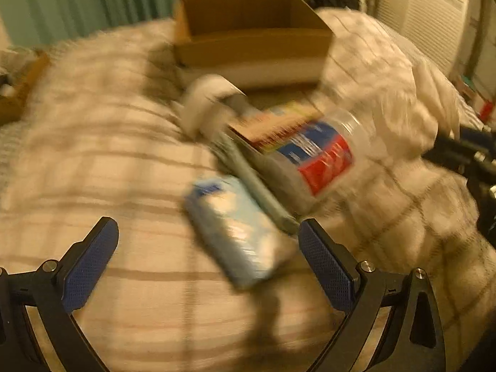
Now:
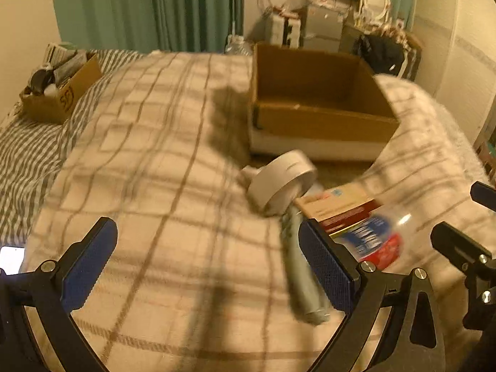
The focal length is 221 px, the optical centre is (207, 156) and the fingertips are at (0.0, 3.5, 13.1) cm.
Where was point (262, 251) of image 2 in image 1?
[189, 170]
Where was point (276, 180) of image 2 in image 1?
[197, 104]
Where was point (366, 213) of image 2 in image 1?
[306, 124]
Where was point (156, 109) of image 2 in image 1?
[96, 76]
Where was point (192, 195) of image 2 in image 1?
[123, 133]
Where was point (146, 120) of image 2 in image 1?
[86, 87]
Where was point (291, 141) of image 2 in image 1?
[221, 71]
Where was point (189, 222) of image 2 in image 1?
[117, 153]
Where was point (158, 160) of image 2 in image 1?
[94, 113]
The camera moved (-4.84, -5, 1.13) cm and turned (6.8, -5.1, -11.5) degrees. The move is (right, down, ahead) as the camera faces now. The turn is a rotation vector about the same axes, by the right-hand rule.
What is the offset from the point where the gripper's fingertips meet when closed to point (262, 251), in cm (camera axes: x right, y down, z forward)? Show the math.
Match in image 1: (189, 170)
Lens distortion: noticeable, but triangulation still works here
Without the rotation = (189, 170) rotated by (-6.8, 5.1, 11.5) degrees = (203, 194)
Parallax in x = 203 - 262 = -59 px
Pixels from centre = 203 - 207 = -4 px
Depth = (focal length × move right - pixels from centre × move ahead) / parallax = (221 × (-4.84) - (-4) × 1.13) / (-59) = (-1069.64 - (-4.52)) / (-59) = -1065.12 / (-59) = 18.1 cm
Right of the camera ≈ 4.9 cm
Down from the camera ≈ 8.5 cm
From the fingertips = (right, down, depth) - fingertips = (4.9, 8.5, 18.1) - (0.0, 3.5, 13.1) = (4.9, 5.0, 5.0) cm
If I closed now, would that point be between the fingertips? no
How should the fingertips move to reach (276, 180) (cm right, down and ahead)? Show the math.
Match in image 1: (197, 104)
Lens distortion: small
Without the rotation = (197, 104) rotated by (-6.8, 5.1, 11.5) degrees = (224, 132)
Parallax in x = 224 - 276 = -52 px
Pixels from centre = 224 - 207 = 17 px
Depth = (focal length × move right - pixels from centre × move ahead) / parallax = (221 × (-4.84) - 17 × 1.13) / (-52) = (-1069.64 - 19.21) / (-52) = -1088.85 / (-52) = 20.9 cm
Right of the camera ≈ 6.8 cm
Down from the camera ≈ 2.4 cm
From the fingertips = (right, down, depth) - fingertips = (6.8, 2.4, 20.9) - (0.0, 3.5, 13.1) = (6.8, -1.1, 7.8) cm
If I closed now, would that point be between the fingertips? no
